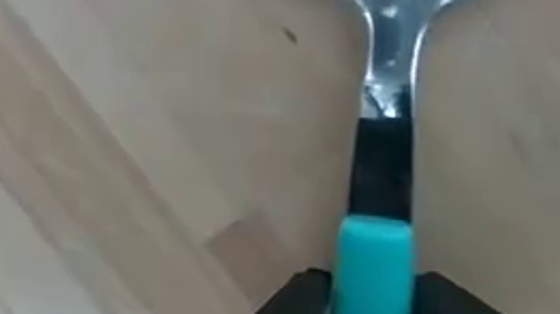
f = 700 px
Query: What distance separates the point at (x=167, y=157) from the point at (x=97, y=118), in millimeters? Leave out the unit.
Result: 13
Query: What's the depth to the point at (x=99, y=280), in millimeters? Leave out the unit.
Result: 120
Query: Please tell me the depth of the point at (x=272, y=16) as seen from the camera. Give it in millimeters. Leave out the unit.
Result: 96
